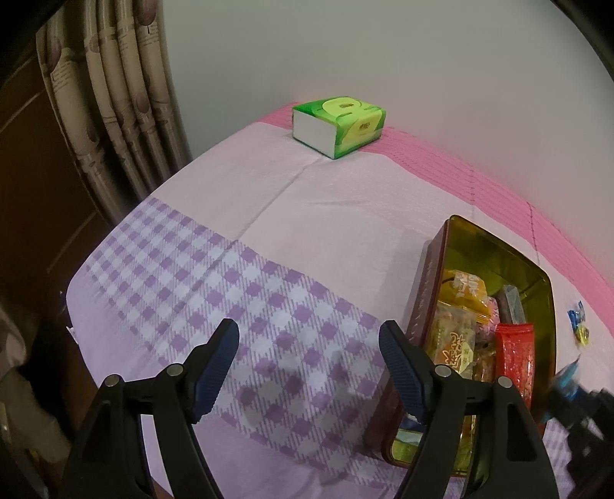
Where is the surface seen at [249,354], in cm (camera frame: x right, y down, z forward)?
(-5.1, 8.3, 19.2)

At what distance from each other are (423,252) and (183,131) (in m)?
1.04

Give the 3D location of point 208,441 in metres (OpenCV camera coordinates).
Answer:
(-0.084, 0.154, 0.143)

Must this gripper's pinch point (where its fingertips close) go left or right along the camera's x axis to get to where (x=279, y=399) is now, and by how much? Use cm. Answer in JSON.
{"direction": "left", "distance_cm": 2.4}

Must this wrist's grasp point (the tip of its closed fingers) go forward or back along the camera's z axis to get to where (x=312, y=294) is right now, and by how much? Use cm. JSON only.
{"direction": "forward", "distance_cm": 9.7}

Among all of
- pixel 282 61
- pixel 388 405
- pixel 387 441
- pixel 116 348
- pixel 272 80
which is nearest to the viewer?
pixel 387 441

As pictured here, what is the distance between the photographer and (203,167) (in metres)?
0.34

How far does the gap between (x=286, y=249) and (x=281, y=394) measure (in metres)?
0.15

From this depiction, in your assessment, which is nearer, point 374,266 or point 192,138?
point 374,266

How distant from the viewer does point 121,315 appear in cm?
19.9

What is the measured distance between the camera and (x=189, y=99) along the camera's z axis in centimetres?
67.1

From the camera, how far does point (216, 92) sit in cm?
60.2

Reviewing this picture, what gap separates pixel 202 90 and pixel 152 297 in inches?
30.43

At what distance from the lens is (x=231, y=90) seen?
0.57m

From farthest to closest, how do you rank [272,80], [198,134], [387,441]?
[198,134]
[272,80]
[387,441]

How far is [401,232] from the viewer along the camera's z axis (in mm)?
282

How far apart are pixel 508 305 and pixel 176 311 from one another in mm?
355

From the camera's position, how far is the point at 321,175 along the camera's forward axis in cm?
33.4

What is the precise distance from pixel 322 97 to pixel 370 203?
0.37 metres

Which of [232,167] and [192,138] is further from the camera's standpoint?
[192,138]

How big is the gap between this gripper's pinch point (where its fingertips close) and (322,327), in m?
0.09

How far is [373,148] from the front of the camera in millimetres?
393

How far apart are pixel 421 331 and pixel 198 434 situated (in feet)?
0.68

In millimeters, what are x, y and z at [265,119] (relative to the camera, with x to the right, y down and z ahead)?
(-92, -308, 451)

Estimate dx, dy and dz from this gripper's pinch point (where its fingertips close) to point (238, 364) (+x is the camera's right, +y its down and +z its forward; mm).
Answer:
(-60, 56, 55)

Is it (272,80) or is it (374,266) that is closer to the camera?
(374,266)

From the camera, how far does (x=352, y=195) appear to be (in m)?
0.31
